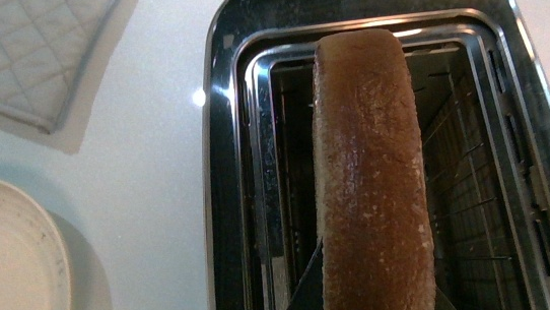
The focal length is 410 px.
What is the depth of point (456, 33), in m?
0.185
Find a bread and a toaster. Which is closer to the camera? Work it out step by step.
Bread: at (369, 199), depth ≈ 6.6 cm
Toaster: at (225, 199), depth ≈ 16.2 cm
Compare the depths: 6.6 < 16.2
Closer to the camera: bread
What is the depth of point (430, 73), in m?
0.210
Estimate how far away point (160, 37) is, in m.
0.402
